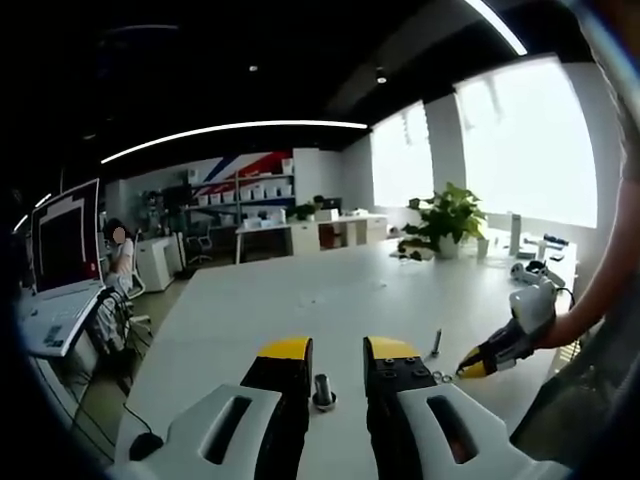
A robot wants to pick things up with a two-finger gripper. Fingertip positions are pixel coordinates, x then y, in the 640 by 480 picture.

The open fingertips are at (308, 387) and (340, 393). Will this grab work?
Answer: Yes

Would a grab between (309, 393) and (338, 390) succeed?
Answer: Yes

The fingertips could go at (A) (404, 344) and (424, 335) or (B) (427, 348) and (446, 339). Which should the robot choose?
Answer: B

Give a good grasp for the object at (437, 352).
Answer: [[425, 344], [447, 343]]

